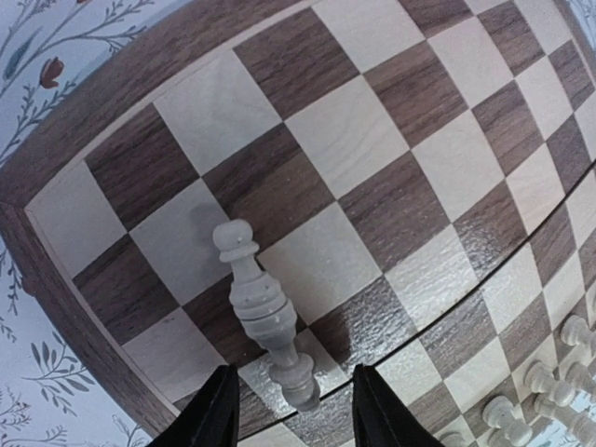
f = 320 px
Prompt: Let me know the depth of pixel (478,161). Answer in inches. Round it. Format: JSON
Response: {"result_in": 4}

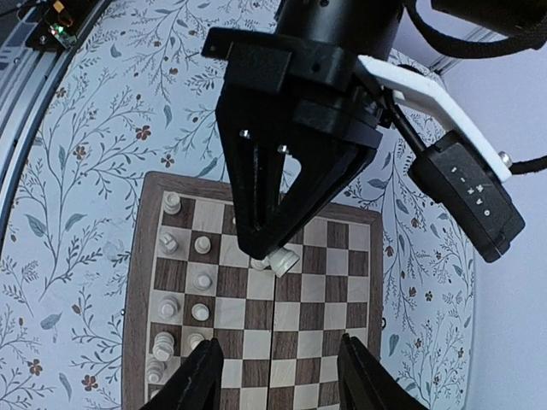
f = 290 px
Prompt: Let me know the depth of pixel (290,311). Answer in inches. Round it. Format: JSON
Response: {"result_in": 11}

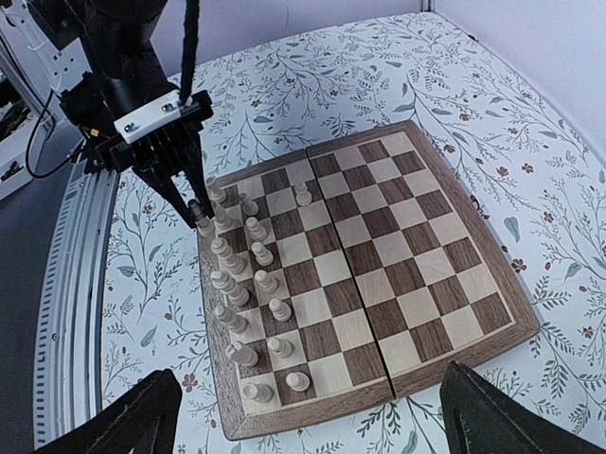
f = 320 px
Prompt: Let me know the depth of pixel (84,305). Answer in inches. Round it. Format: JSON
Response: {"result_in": 14}

